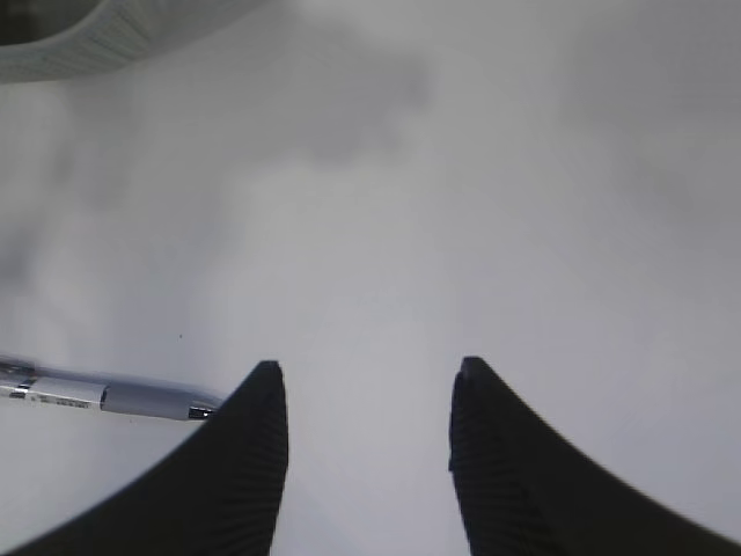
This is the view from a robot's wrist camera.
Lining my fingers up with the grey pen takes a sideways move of 15.7 centimeters left.
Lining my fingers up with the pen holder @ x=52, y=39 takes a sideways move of 9.2 centimeters left.
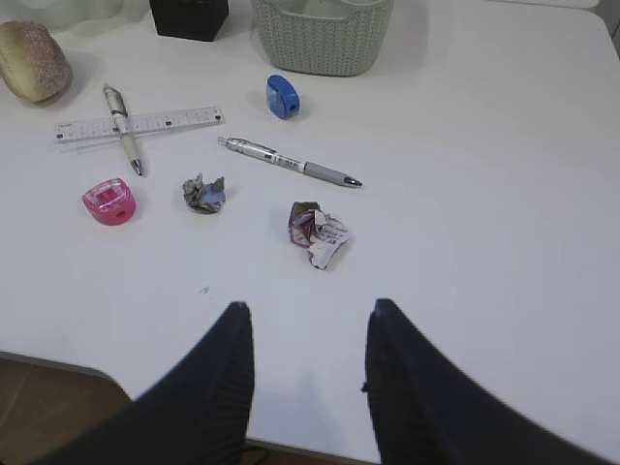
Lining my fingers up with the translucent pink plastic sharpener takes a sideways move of 16.1 centimeters left.
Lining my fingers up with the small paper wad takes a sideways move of 1.1 centimeters right.
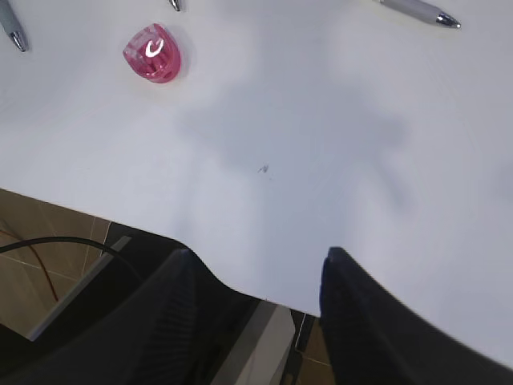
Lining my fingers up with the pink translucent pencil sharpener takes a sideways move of 7.2 centimeters left.
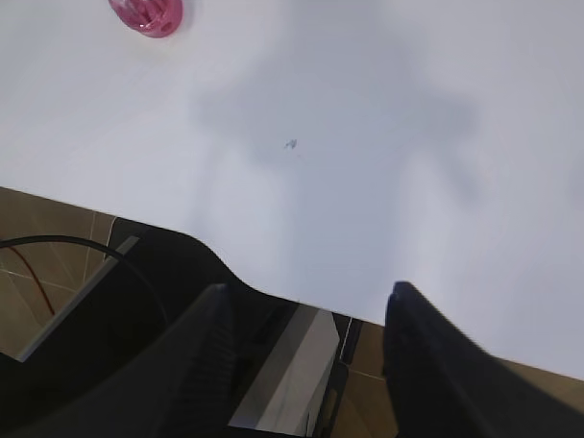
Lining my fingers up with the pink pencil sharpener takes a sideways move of 8.7 centimeters left.
